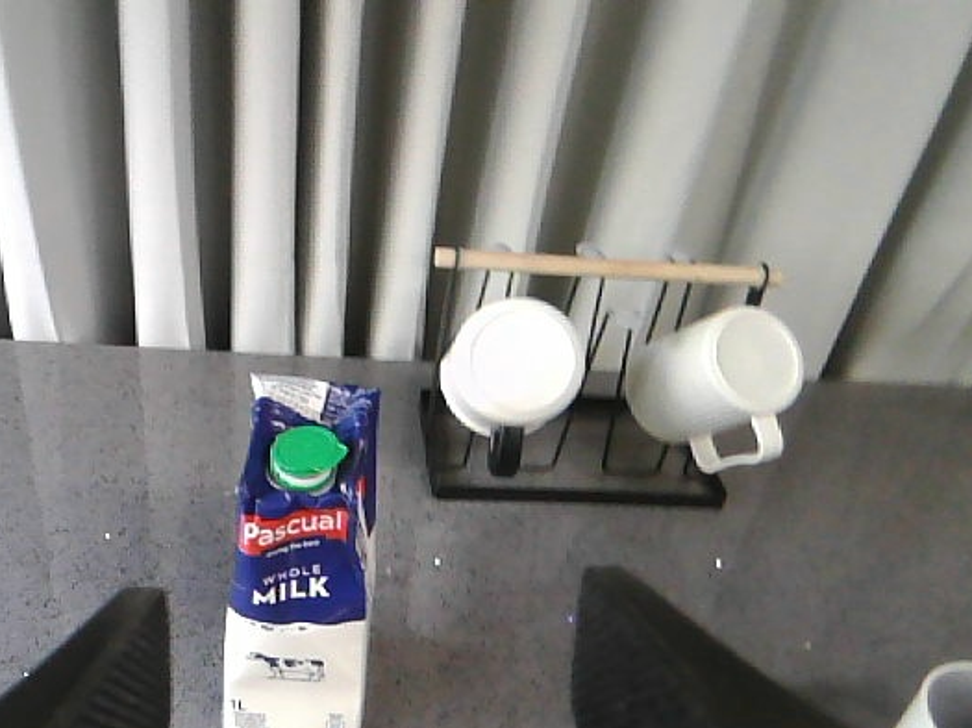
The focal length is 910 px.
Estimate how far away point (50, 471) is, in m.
0.668
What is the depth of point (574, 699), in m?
0.111
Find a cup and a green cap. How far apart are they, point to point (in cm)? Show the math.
Cup: at (726, 371), depth ~ 60.2 cm
Green cap: at (308, 452), depth ~ 40.8 cm
Offset in the image plane ~ 26.1 cm
Depth offset = 60.2 - 40.8 = 19.4 cm
Total distance = sqrt(offset in the image plane**2 + depth offset**2) = sqrt(26.1**2 + 19.4**2) = 32.5 cm
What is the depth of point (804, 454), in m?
0.776
